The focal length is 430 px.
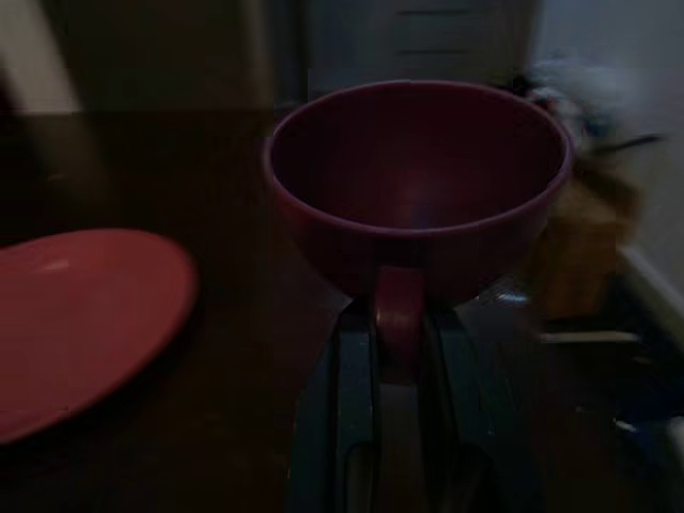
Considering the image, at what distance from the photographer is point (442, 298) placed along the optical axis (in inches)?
4.36

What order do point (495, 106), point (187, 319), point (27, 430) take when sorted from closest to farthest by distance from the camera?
point (495, 106), point (27, 430), point (187, 319)

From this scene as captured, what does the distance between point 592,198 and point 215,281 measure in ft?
3.195

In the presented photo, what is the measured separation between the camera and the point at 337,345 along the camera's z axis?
8.1 centimetres

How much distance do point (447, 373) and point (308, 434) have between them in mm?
25

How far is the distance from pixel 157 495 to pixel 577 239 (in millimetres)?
991

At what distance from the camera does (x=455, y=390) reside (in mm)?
71

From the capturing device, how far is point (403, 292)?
9.4 cm

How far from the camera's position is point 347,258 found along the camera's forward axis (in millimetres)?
106

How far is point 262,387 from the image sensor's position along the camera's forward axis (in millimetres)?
233

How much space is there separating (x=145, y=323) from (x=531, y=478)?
252mm

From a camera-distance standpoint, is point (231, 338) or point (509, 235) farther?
point (231, 338)

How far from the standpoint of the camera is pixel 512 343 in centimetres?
25.3

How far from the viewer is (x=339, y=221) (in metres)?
0.098

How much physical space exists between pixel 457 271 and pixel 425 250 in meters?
0.013

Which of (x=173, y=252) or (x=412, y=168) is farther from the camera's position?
(x=173, y=252)

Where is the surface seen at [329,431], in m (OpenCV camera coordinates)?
(-0.002, 0.027, 0.066)

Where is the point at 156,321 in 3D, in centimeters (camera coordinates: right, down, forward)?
(-11.4, 4.3, 26.7)

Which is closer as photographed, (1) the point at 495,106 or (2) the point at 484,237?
(2) the point at 484,237

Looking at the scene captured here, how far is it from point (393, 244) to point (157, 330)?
0.210m

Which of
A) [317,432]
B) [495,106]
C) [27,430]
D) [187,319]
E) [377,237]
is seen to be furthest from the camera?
[187,319]

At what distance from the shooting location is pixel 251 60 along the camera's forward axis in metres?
1.052

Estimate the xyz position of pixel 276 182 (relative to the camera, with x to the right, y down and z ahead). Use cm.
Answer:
(-1.7, -1.8, 11.4)
